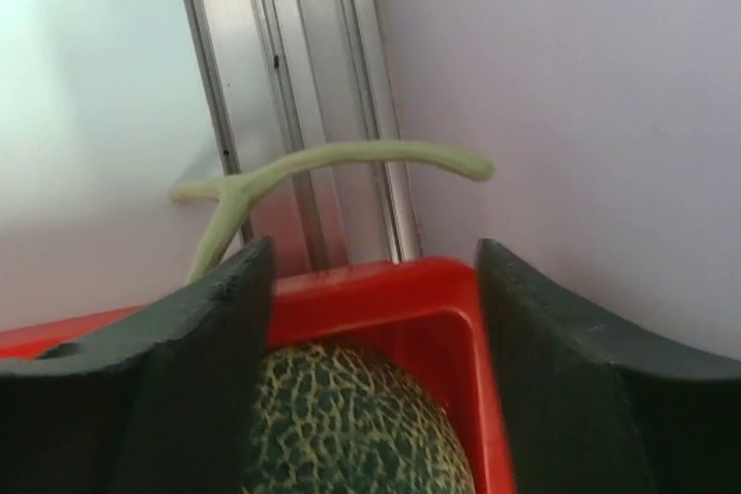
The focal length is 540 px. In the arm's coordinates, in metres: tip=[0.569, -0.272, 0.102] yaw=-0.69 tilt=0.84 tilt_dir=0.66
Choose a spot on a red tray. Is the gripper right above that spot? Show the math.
Red tray: at (417, 309)
Spot straight below the gripper: (323, 206)
Gap right in the image ~ 0.014 m
Gap up in the image ~ -0.018 m
Image right, in the arm's axes = (cos(yaw), sin(yaw)) = (cos(-0.69), sin(-0.69)) = (0.771, -0.637)
Image up, in the arm's axes = (-sin(yaw), cos(yaw)) = (0.637, 0.771)
Move = gap right * image right + gap up * image up = 0.014 * (0.771, -0.637) + (-0.018) * (0.637, 0.771) = (-0.001, -0.023) m
Goal = tip + move = (0.569, -0.272) + (-0.001, -0.023) = (0.568, -0.295) m
Distance to move = sqrt((-0.001)**2 + (-0.023)**2) = 0.023 m
Lined up (within 0.02 m)? 0.023 >= 0.02, so no
